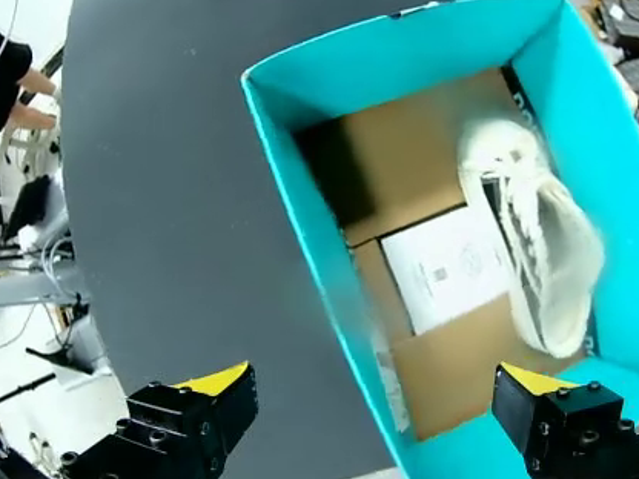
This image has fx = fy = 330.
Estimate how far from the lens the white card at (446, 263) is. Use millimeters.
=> 328mm.
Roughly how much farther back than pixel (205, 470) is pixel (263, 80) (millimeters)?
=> 142mm.
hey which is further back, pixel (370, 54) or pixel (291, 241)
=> Pixel (291, 241).
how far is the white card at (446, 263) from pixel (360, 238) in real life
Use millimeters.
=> 97mm.
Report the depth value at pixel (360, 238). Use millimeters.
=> 340mm.
